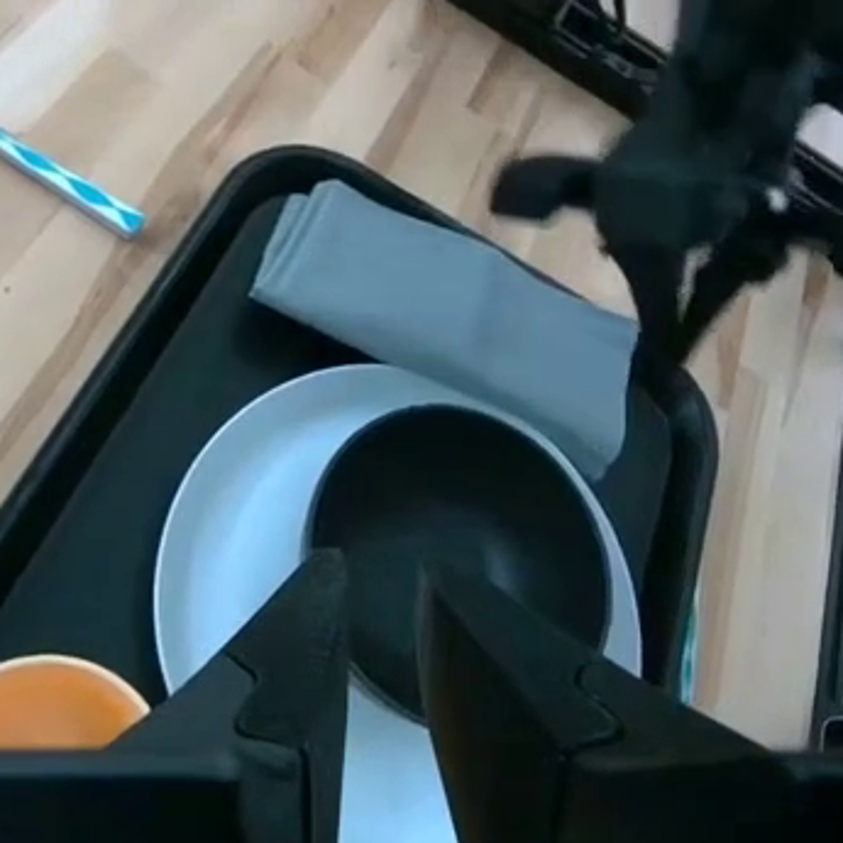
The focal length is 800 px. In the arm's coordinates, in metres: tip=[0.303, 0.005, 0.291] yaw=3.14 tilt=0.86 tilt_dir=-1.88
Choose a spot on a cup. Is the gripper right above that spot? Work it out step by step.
Cup: pixel (25, 704)
Where the gripper would land: (122, 762)
Error right in the picture: about -0.045 m
Error up in the picture: about 0.012 m
Picture right, in the arm's axes = (cos(yaw), sin(yaw)) = (cos(3.14), sin(3.14)) = (-1.000, 0.002)
Picture up, in the arm's axes = (-sin(yaw), cos(yaw)) = (-0.002, -1.000)
Move = error right * picture right + error up * picture up = -0.045 * (-1.000, 0.002) + 0.012 * (-0.002, -1.000) = (0.045, -0.012) m
Target = tip + move = (0.303, 0.005) + (0.045, -0.012) = (0.348, -0.007) m
Length of the move = sqrt(0.045^2 + (-0.012)^2) = 0.047 m
Lined up (within 0.02 m)? 0.047 >= 0.02, so no
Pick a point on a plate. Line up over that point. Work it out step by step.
Plate: pixel (233, 526)
Where the gripper would land: (122, 762)
Error right in the picture: about 0.043 m
Error up in the picture: about 0.114 m
Picture right, in the arm's axes = (cos(yaw), sin(yaw)) = (cos(3.14), sin(3.14)) = (-1.000, 0.002)
Picture up, in the arm's axes = (-sin(yaw), cos(yaw)) = (-0.002, -1.000)
Move = error right * picture right + error up * picture up = 0.043 * (-1.000, 0.002) + 0.114 * (-0.002, -1.000) = (-0.043, -0.114) m
Target = tip + move = (0.303, 0.005) + (-0.043, -0.114) = (0.260, -0.109) m
Length of the move = sqrt((-0.043)^2 + (-0.114)^2) = 0.122 m
Lined up before moving (within 0.02 m)? 0.122 >= 0.02, so no
